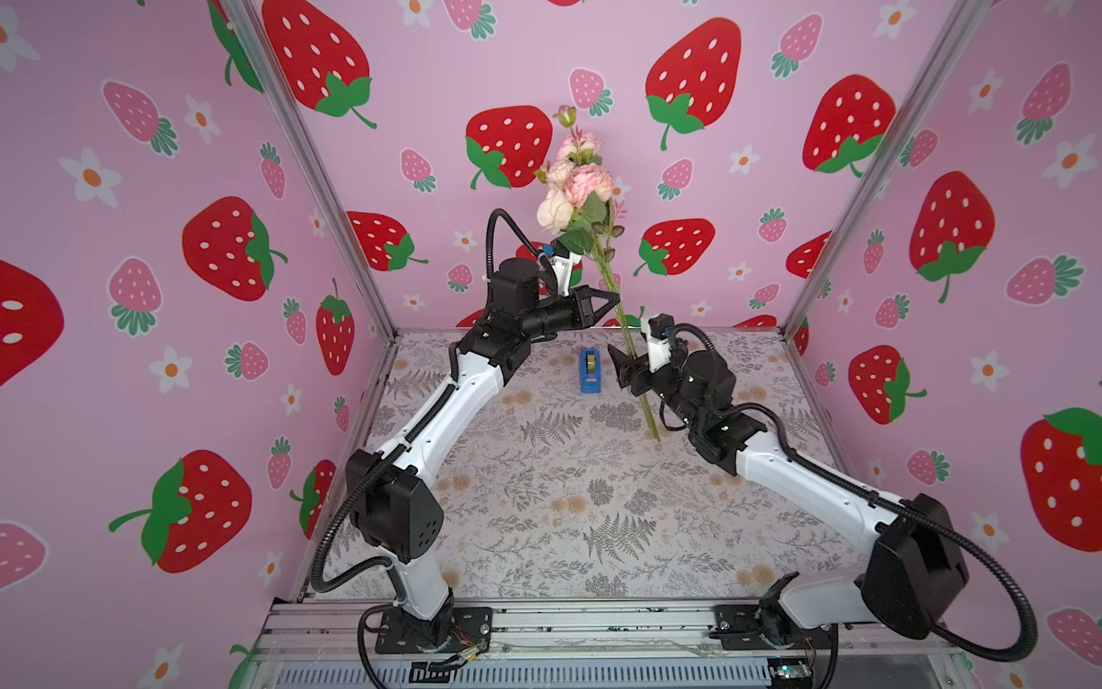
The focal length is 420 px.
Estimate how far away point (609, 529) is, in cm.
86.9
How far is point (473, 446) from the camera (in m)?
0.993
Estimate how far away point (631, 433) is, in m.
1.017
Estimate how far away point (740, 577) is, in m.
0.812
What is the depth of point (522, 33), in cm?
73.9
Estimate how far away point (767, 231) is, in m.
1.036
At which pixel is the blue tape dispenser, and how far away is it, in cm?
(591, 360), 108.5 cm
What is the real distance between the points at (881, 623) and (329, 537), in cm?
58.5
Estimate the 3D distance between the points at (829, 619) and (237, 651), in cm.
92.4
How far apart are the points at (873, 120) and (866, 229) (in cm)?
22.3
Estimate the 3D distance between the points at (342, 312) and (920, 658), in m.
1.372
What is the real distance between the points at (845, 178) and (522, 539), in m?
1.048
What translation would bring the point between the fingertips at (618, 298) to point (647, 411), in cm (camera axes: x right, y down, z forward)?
6.4, 20.0, 8.0
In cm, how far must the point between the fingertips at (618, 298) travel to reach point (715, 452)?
29.4
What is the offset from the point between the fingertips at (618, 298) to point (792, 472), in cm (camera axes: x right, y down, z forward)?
19.1, 24.8, -19.7
